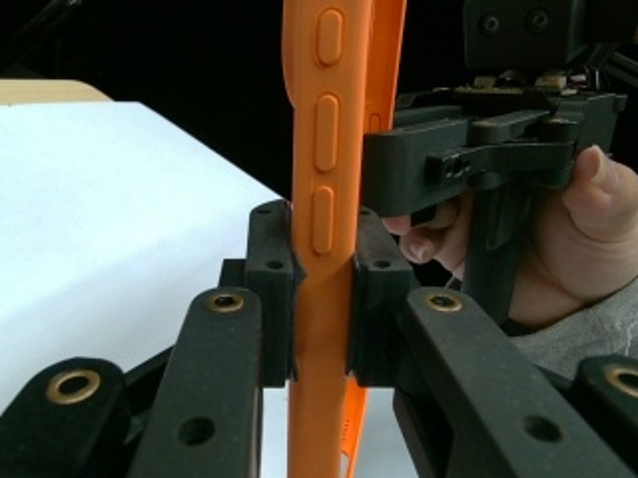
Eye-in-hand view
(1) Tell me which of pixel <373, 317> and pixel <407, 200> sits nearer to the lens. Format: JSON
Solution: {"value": "pixel <373, 317>"}
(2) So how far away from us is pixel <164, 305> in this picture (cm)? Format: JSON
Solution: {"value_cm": 30.5}
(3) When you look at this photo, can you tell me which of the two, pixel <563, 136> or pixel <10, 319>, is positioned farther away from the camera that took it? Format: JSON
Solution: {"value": "pixel <10, 319>"}
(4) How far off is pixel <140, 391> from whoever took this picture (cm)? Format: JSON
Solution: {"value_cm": 6.7}
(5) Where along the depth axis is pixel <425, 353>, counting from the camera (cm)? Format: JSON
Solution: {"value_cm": 6.9}
